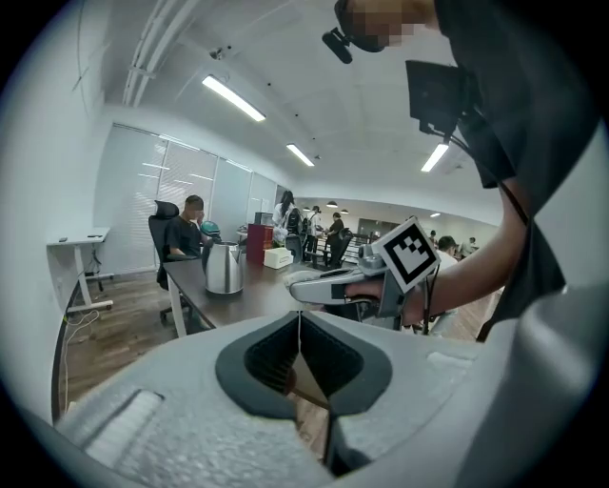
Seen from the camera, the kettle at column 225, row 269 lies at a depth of 0.493 meters.
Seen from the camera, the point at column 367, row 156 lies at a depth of 3.990 meters.
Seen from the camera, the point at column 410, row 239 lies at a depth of 0.139 meters.
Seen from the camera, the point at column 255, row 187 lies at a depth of 3.760 meters.
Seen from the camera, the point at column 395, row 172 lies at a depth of 3.870 meters.
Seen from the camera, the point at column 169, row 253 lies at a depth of 1.001 meters.
